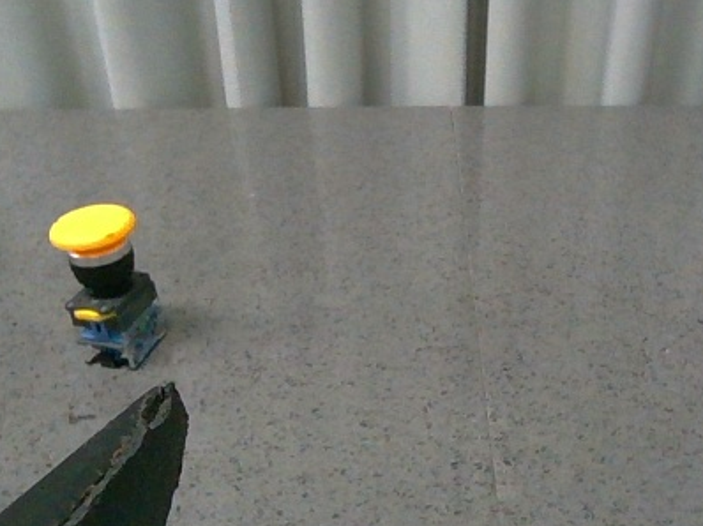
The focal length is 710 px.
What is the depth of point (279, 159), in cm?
58.6
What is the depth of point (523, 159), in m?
0.580
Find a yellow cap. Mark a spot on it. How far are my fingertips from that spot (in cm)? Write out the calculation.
Where the fingertips would meet: pixel (446, 402), depth ~ 10.0 cm
Yellow cap: pixel (94, 228), depth ~ 32.6 cm
Ahead = object depth - fingertip depth = 32.6 - 10.0 = 22.6 cm
Right of the fingertips ~ -14.6 cm
Down from the fingertips ~ -3.0 cm
Distance = sqrt(ahead**2 + right**2 + down**2) = sqrt(22.6**2 + (-14.6)**2 + (-3.0)**2) = 27.1 cm
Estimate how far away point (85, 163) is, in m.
0.587
